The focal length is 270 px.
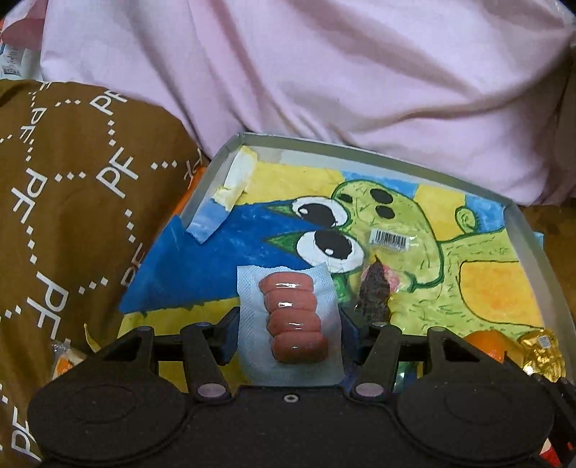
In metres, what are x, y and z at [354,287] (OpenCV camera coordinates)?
(0.046, 0.029, 0.195)

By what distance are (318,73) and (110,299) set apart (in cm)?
26.6

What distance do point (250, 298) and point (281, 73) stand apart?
0.213 metres

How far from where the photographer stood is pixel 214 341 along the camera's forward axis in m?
0.100

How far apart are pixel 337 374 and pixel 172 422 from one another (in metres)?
0.106

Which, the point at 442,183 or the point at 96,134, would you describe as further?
the point at 442,183

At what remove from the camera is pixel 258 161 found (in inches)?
10.94

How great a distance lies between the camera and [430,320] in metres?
0.181

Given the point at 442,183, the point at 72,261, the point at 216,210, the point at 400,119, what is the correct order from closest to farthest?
1. the point at 72,261
2. the point at 216,210
3. the point at 400,119
4. the point at 442,183

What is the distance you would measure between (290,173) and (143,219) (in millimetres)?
159

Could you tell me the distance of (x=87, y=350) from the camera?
0.414ft

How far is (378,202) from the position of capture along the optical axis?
0.854 feet

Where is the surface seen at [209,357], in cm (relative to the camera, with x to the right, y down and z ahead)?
(-2.5, 3.4, 7.6)

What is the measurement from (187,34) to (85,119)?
13.0cm

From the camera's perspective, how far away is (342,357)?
5.50 inches

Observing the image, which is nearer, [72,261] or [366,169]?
[72,261]

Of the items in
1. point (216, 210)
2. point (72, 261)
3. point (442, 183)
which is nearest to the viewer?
point (72, 261)

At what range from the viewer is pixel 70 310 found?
121 mm

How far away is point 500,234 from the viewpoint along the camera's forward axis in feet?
0.840

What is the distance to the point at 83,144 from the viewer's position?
13.7 cm

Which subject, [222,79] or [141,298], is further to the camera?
[222,79]

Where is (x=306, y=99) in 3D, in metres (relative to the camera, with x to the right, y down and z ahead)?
(0.015, -0.149, 0.239)

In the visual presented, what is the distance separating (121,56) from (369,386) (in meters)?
0.337
